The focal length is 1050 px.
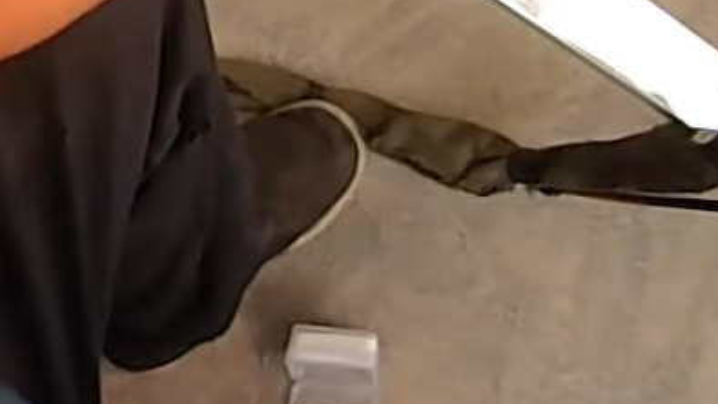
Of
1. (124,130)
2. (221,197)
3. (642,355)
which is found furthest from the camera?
(642,355)

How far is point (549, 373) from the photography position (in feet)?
2.703

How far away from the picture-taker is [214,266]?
72.3 cm

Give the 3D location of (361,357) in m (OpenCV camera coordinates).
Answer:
(0.002, 0.116, 0.775)

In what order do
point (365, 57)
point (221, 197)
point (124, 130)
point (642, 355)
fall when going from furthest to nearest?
point (365, 57) → point (642, 355) → point (221, 197) → point (124, 130)

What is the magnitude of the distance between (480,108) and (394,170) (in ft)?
0.343

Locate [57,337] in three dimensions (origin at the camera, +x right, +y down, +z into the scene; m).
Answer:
(-0.133, 0.061, 0.474)

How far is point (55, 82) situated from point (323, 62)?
1.659 ft

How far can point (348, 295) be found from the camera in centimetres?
83.7

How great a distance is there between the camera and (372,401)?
0.815 metres

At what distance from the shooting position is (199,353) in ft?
2.754

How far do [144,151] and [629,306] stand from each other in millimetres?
475

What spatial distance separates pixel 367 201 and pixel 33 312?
16.32 inches

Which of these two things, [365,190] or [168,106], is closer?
[168,106]

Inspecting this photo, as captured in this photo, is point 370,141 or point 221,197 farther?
point 370,141

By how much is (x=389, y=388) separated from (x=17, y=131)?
0.466 meters

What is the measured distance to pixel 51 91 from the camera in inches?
16.48

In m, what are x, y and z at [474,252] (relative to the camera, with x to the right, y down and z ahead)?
(0.093, 0.041, 0.840)

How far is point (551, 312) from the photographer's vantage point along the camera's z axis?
0.832 m

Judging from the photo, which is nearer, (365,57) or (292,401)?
(292,401)

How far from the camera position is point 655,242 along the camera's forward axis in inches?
32.63

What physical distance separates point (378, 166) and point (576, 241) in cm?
17.1

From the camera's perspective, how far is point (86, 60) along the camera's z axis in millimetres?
420
